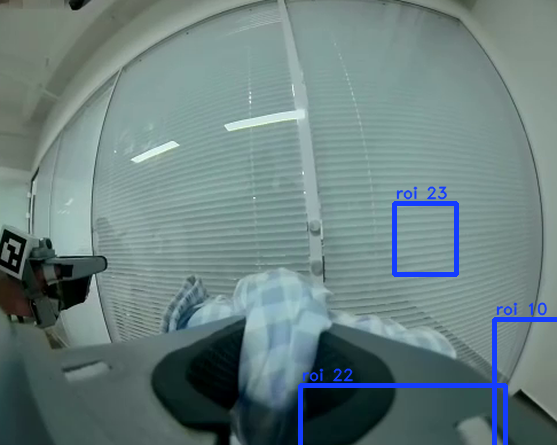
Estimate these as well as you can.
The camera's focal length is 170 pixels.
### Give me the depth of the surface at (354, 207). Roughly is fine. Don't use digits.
Eighteen inches.

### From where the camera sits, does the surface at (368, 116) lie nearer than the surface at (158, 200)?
Yes.

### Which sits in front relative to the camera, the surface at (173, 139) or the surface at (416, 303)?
The surface at (416, 303).

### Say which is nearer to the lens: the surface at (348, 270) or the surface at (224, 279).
The surface at (348, 270).

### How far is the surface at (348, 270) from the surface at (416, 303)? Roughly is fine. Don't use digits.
Ten inches.

